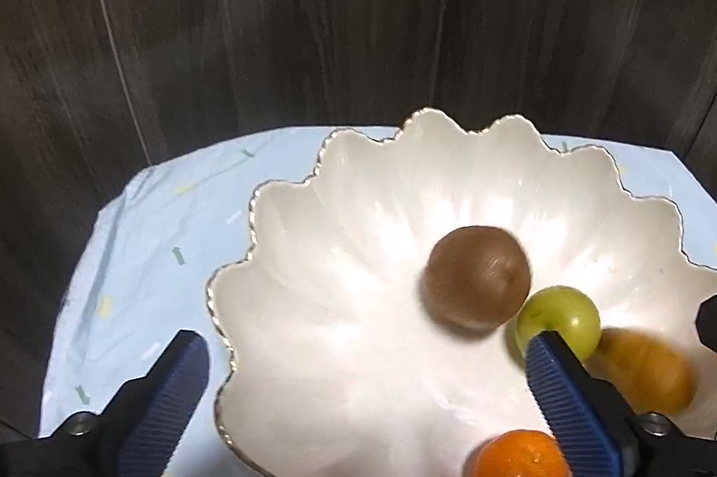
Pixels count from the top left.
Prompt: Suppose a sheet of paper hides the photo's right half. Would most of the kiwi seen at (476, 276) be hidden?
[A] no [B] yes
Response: [B] yes

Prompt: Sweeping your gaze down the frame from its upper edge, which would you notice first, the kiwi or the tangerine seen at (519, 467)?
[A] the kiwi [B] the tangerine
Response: [A] the kiwi

